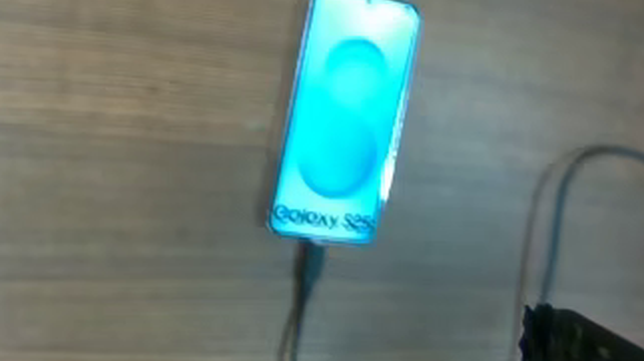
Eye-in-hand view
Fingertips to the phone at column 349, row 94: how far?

Distance is 0.292 meters.

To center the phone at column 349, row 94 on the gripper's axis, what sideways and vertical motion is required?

Move 0.067 meters right and 0.086 meters down.

